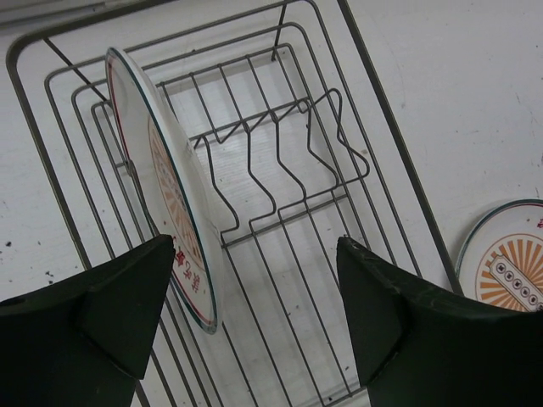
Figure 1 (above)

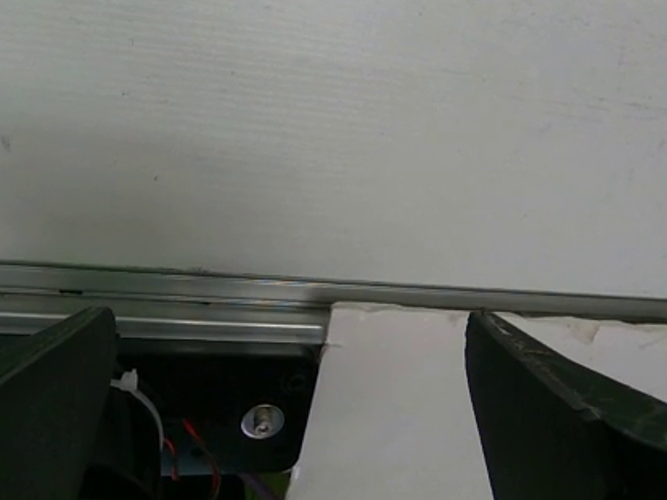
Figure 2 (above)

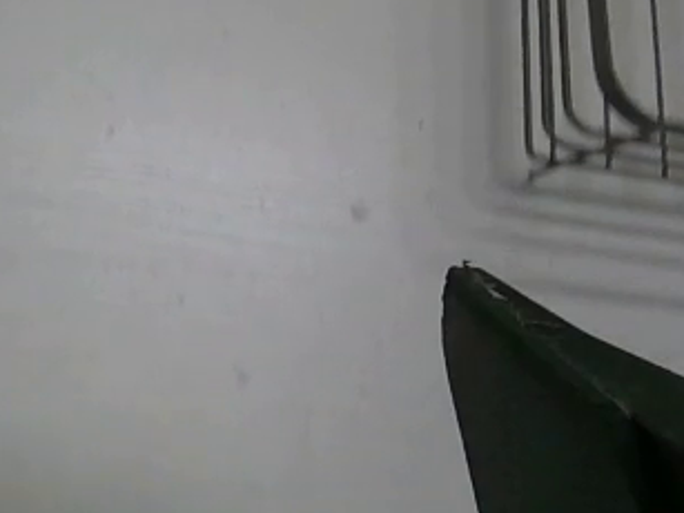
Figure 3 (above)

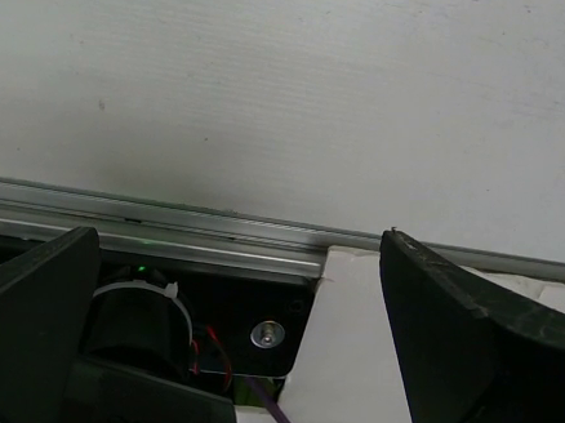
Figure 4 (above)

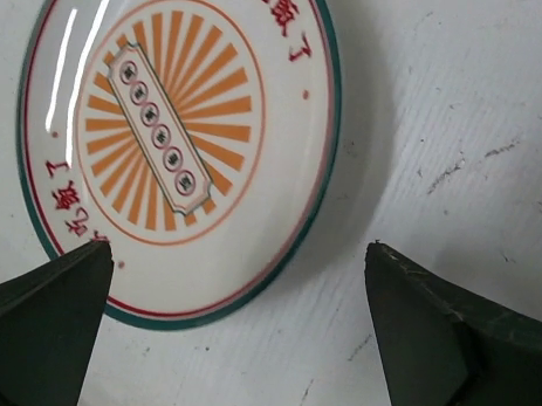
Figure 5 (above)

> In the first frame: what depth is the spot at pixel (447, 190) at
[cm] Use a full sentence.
The image puts the spot at pixel (447, 190) at a depth of 38.9 centimetres.
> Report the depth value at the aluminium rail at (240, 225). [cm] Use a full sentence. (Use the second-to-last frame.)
The aluminium rail at (240, 225) lies at roughly 28.0 centimetres from the camera.
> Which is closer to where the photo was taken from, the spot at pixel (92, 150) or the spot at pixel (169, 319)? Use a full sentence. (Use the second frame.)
In the comparison between the spot at pixel (92, 150) and the spot at pixel (169, 319), the closer to the camera is the spot at pixel (92, 150).
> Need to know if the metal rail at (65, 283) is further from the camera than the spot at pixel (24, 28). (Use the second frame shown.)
Yes
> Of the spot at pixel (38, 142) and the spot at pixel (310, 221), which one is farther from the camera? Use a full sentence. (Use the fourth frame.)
Of the pair the spot at pixel (310, 221) and the spot at pixel (38, 142), the one farther out is the spot at pixel (310, 221).
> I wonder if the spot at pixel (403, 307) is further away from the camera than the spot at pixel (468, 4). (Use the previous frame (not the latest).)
No
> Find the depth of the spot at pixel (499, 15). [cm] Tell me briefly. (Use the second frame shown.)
The spot at pixel (499, 15) sits 24.2 centimetres from the camera.
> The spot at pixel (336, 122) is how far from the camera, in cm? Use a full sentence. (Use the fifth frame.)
From where the picture was taken, the spot at pixel (336, 122) is about 18.4 centimetres away.
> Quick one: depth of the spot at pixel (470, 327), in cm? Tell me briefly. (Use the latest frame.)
The depth of the spot at pixel (470, 327) is 8.1 centimetres.
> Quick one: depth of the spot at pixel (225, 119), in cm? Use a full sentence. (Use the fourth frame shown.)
Judging by eye, the spot at pixel (225, 119) is 25.1 centimetres from the camera.
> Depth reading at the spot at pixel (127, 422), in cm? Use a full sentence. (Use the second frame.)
Looking through the camera, the spot at pixel (127, 422) is about 23.6 centimetres away.
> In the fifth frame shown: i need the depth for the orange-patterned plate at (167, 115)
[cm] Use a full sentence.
The distance from the camera to the orange-patterned plate at (167, 115) comes out to 23.7 centimetres.
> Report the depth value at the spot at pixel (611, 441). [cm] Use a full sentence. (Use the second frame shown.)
Relative to the camera, the spot at pixel (611, 441) sits at a depth of 7.8 centimetres.
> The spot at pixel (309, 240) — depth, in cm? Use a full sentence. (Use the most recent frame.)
The camera is separated from the spot at pixel (309, 240) by 20.9 centimetres.
